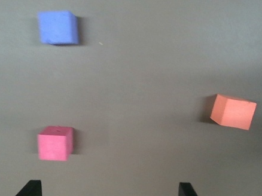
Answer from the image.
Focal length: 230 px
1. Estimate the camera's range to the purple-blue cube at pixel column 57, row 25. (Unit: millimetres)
447 millimetres or so.
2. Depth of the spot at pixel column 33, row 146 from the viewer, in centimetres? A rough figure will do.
I'd estimate 56 centimetres.
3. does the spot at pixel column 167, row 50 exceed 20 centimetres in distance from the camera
yes
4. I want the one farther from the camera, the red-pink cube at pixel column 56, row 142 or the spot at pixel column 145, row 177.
That would be the spot at pixel column 145, row 177.
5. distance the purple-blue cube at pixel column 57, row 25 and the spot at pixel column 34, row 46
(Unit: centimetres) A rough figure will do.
About 10 centimetres.
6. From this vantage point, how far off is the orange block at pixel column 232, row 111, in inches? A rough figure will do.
The camera is 19 inches from the orange block at pixel column 232, row 111.
